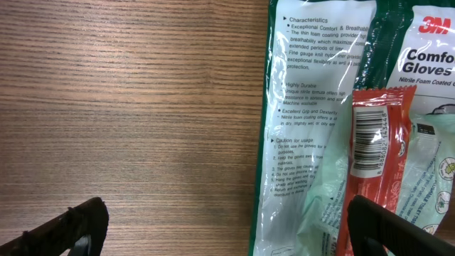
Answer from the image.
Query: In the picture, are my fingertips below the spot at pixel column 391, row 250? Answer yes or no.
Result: no
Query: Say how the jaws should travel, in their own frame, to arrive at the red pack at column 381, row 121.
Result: 67 mm right, 32 mm up, 19 mm forward
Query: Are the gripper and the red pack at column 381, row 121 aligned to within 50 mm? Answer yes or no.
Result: no
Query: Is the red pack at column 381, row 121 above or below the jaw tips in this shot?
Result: above
